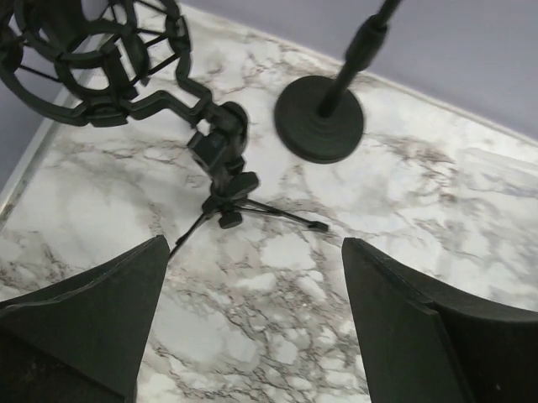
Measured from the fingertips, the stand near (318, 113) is 26.3 cm away.
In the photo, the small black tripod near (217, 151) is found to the left of the gripper.
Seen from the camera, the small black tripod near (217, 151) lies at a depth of 15.8 cm.
